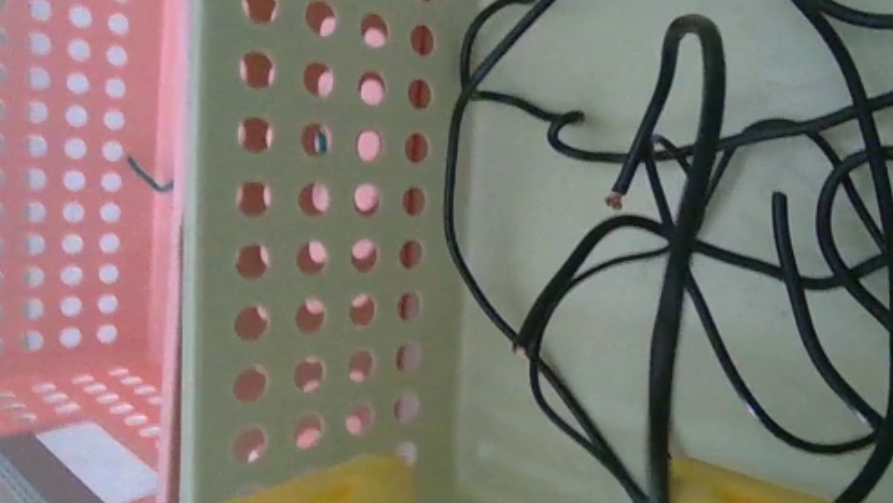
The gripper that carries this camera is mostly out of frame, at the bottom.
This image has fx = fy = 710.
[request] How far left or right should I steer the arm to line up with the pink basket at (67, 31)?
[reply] left 8.2 in
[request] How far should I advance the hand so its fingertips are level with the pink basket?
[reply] 9.9 in
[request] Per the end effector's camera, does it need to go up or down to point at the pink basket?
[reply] up
